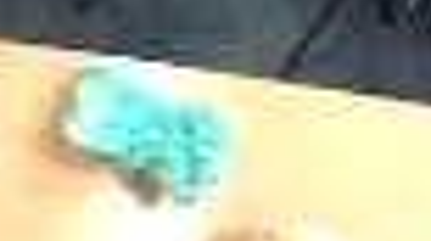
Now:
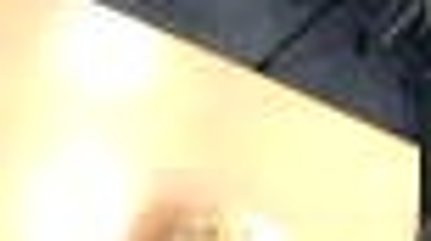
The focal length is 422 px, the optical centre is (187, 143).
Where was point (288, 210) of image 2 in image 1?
[346, 212]
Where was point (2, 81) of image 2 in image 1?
[35, 156]
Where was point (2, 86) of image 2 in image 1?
[36, 162]
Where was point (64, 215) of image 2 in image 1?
out of view
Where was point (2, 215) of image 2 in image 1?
out of view
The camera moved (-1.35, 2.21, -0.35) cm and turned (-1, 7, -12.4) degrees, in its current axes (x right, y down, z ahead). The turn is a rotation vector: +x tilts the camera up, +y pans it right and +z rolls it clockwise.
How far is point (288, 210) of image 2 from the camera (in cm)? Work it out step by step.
Match in image 1: (346, 212)
Lens distortion: too large to triangulate
Depth by eye ≈ 45.4 cm
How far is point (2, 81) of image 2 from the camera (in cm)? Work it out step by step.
Match in image 1: (35, 156)
Lens distortion: too large to triangulate
Depth by eye ≈ 29.7 cm
